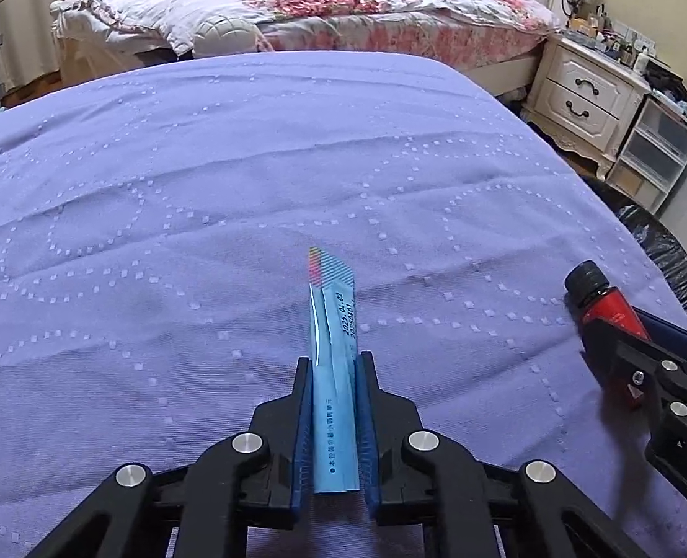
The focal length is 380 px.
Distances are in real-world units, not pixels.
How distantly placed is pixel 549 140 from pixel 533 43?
22.38 inches

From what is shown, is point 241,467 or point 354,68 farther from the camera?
point 354,68

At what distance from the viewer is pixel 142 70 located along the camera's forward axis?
29.7cm

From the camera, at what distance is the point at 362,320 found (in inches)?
5.74

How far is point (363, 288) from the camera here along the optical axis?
15.5 centimetres

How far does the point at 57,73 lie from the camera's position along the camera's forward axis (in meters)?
1.762

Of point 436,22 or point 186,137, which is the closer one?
point 186,137

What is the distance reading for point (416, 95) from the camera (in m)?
0.287

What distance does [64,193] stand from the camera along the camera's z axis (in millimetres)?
176

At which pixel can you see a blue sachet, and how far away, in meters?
(332, 348), 0.122 meters

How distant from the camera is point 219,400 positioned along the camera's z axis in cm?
11.8

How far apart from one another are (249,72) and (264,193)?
0.595ft

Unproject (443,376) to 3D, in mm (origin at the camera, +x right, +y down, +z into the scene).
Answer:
(37, 36, 134)

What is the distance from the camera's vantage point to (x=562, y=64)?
4.365 ft

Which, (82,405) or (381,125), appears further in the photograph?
(381,125)

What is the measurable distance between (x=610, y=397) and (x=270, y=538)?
14.5cm

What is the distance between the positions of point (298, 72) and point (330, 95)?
5.7cm

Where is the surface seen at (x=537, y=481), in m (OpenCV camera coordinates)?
(0.040, 0.042, 0.063)
